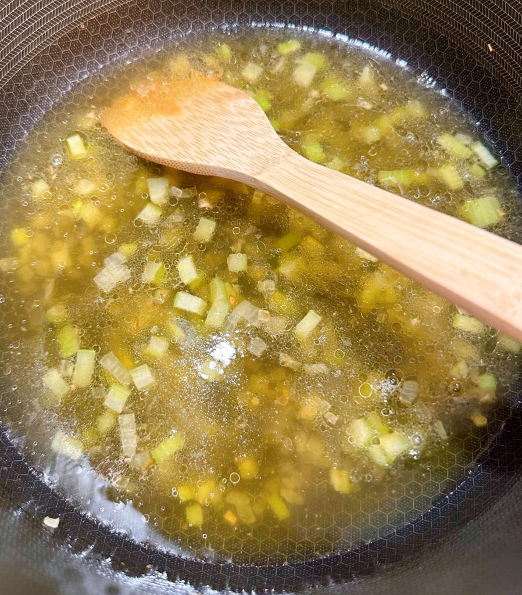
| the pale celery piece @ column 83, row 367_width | 0.7 cm |
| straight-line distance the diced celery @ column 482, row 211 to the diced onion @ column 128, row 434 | 16.3 cm |
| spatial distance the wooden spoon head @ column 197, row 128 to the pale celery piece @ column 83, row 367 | 10.0 cm |
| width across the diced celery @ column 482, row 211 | 1.1 cm |
